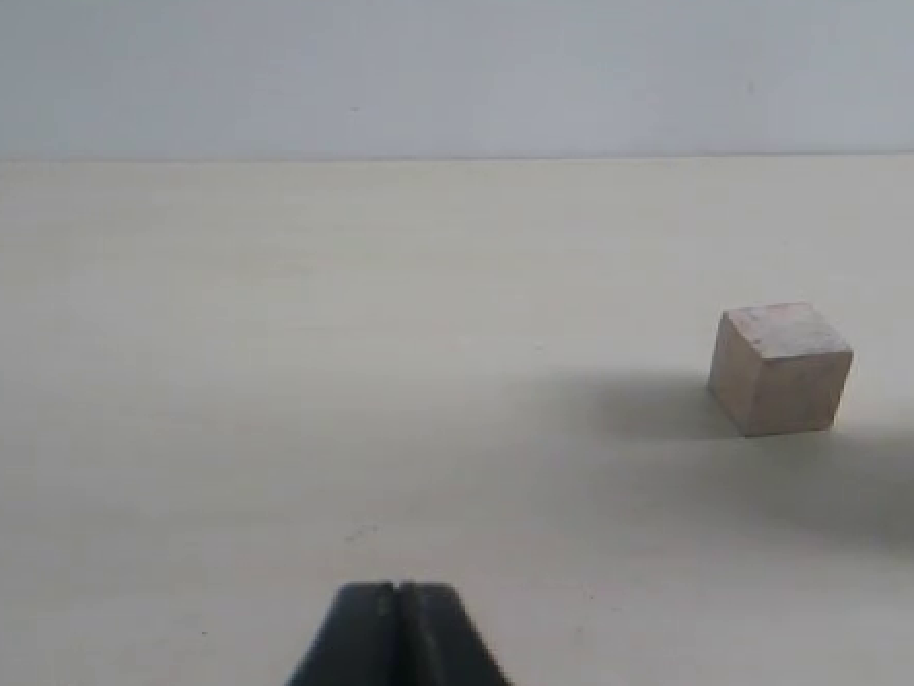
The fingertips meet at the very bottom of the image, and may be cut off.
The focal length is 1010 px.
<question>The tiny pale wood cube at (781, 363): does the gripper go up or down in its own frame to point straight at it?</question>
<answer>down</answer>
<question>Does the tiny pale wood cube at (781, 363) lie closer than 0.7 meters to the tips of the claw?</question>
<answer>yes</answer>
